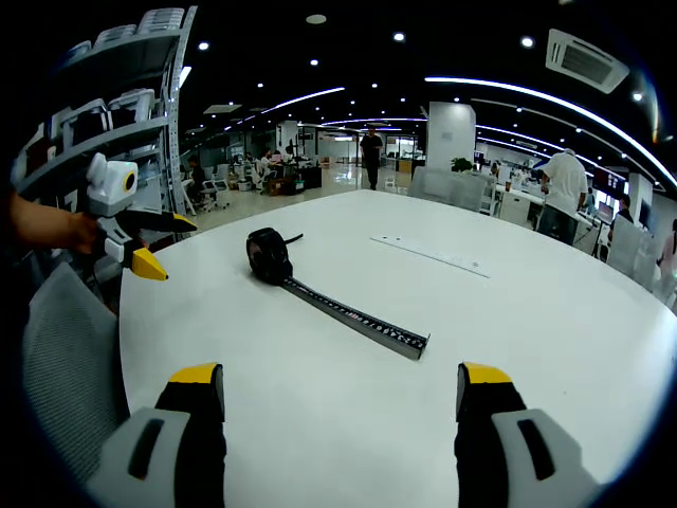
Assess if the spot at (272, 449) is at a larger distance from the camera than the spot at (262, 320). Reply YES or NO. Answer: NO.
Is the blade out past 0.4m from the camera? Reply YES or NO. Answer: NO.
So how far is the spot at (412, 135) from the spot at (516, 178) in m? Roughly is fine. Just the number. Answer: 3.0
